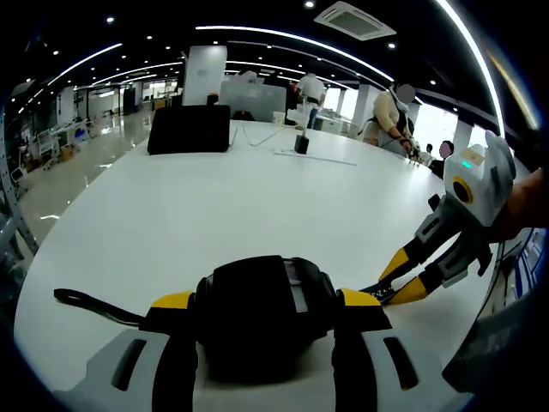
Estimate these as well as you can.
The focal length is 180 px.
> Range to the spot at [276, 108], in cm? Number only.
106.7
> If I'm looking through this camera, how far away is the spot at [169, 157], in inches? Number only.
15.3
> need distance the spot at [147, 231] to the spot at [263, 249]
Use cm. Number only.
14.9
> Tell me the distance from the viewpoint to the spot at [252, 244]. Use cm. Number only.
20.9
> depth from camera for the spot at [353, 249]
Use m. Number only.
0.227
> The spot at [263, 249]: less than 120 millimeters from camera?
No
